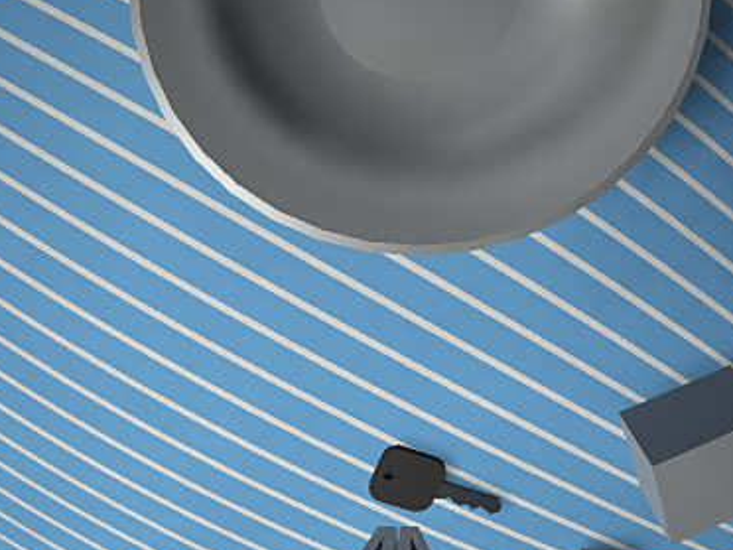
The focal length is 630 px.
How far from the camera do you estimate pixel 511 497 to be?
0.828 feet

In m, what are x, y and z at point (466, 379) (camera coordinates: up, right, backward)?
(-0.040, 0.038, -0.237)

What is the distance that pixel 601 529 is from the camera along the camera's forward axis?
0.840 feet

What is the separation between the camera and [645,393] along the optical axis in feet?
0.772

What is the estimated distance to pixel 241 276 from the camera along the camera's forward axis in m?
0.230

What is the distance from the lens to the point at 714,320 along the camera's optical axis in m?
0.225

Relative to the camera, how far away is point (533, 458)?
24.6 centimetres

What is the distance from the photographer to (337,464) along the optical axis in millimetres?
251

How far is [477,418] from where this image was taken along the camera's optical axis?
24.2 centimetres

